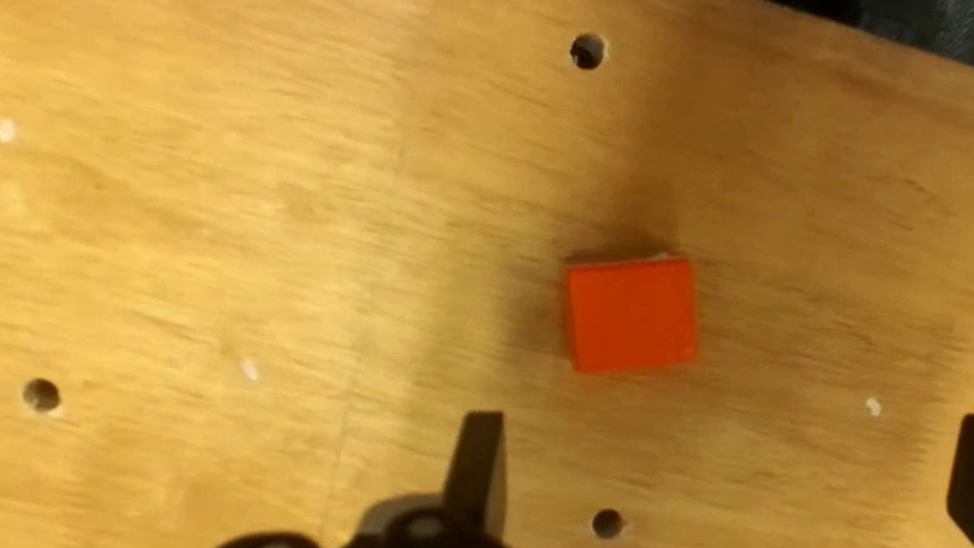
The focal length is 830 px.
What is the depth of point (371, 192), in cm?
22.2
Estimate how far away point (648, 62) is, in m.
0.220
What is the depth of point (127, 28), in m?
0.209
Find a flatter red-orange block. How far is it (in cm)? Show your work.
Location: (632, 297)
Edges: (569, 320), (694, 309)
Span in pixels = sqrt((694 - 569)^2 + (320 - 309)^2) = 125 px
Real span: about 3.3 cm
Distance = focal length * real span / span in pixels = 830 * 3.3 / 125 = 21.9 cm
